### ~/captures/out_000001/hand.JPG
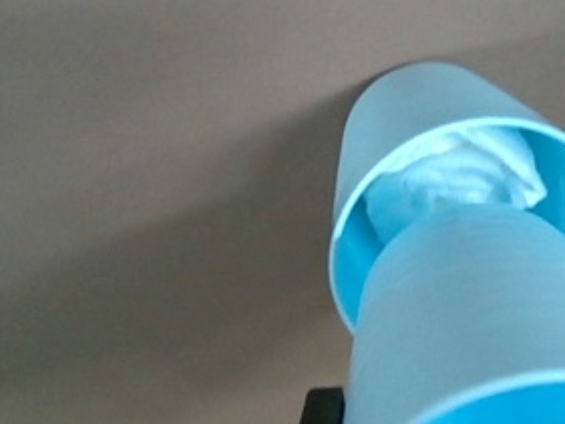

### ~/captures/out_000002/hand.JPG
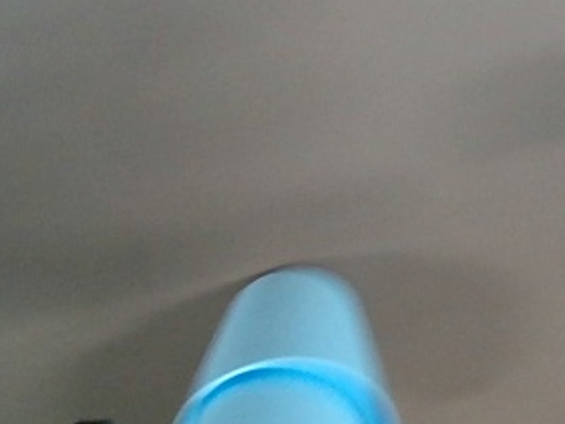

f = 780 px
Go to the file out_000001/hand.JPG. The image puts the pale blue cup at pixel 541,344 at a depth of 12 cm.
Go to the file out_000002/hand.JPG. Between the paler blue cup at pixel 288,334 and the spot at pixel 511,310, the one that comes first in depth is the paler blue cup at pixel 288,334.
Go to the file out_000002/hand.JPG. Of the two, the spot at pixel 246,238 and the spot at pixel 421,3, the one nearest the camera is the spot at pixel 421,3.
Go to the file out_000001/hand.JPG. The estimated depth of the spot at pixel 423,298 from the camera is 15 cm.
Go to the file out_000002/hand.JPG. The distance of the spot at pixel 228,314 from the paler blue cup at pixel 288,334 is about 6 cm.
